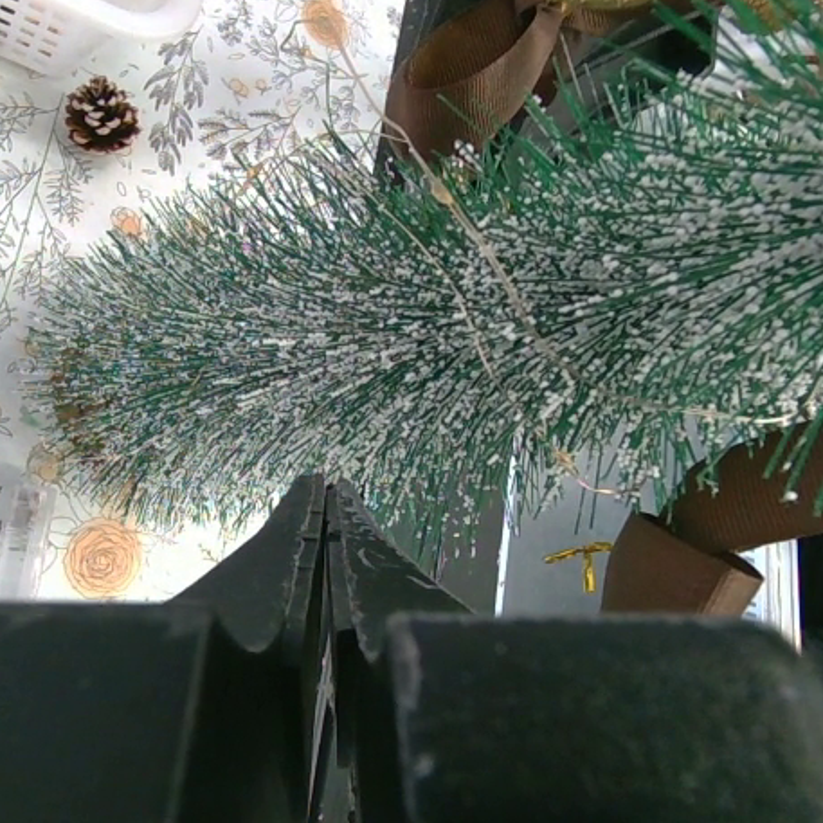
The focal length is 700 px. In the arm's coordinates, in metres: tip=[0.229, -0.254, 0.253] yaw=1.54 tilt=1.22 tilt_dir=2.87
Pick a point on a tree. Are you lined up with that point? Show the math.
Tree: pixel (667, 281)
Spot straight below the gripper: (57, 554)
Error right in the image ≈ 0.020 m
Error up in the image ≈ 0.028 m
Image right, in the arm's axes = (cos(yaw), sin(yaw)) = (cos(1.54), sin(1.54)) = (0.031, 1.000)
Image up, in the arm's axes = (-sin(yaw), cos(yaw)) = (-1.000, 0.031)
Move = error right * image right + error up * image up = 0.020 * (0.031, 1.000) + 0.028 * (-1.000, 0.031) = (-0.027, 0.021) m
Goal = tip + move = (0.229, -0.254) + (-0.027, 0.021) = (0.202, -0.233) m
Distance to move = sqrt((-0.027)^2 + 0.021^2) = 0.034 m
Lined up (within 0.02 m)? 0.034 >= 0.02, so no
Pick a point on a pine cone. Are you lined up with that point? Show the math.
Pine cone: pixel (99, 110)
Spot straight below the gripper: (57, 554)
Error right in the image ≈ -0.014 m (measured in the arm's xy plane; from this camera angle, the point appears right of the landing spot)
Error up in the image ≈ 0.225 m
Image right, in the arm's axes = (cos(yaw), sin(yaw)) = (cos(1.54), sin(1.54)) = (0.031, 1.000)
Image up, in the arm's axes = (-sin(yaw), cos(yaw)) = (-1.000, 0.031)
Move = error right * image right + error up * image up = -0.014 * (0.031, 1.000) + 0.225 * (-1.000, 0.031) = (-0.225, -0.007) m
Goal = tip + move = (0.229, -0.254) + (-0.225, -0.007) = (0.004, -0.261) m
Distance to move = sqrt((-0.225)^2 + (-0.007)^2) = 0.225 m
Lined up (within 0.02 m)? 0.225 >= 0.02, so no
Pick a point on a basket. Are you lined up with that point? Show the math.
Basket: pixel (35, 24)
Spot straight below the gripper: (57, 554)
Error right in the image ≈ -0.054 m
Error up in the image ≈ 0.233 m
Image right, in the arm's axes = (cos(yaw), sin(yaw)) = (cos(1.54), sin(1.54)) = (0.031, 1.000)
Image up, in the arm's axes = (-sin(yaw), cos(yaw)) = (-1.000, 0.031)
Move = error right * image right + error up * image up = -0.054 * (0.031, 1.000) + 0.233 * (-1.000, 0.031) = (-0.235, -0.047) m
Goal = tip + move = (0.229, -0.254) + (-0.235, -0.047) = (-0.006, -0.301) m
Distance to move = sqrt((-0.235)^2 + (-0.047)^2) = 0.240 m
Lined up (within 0.02 m)? 0.240 >= 0.02, so no
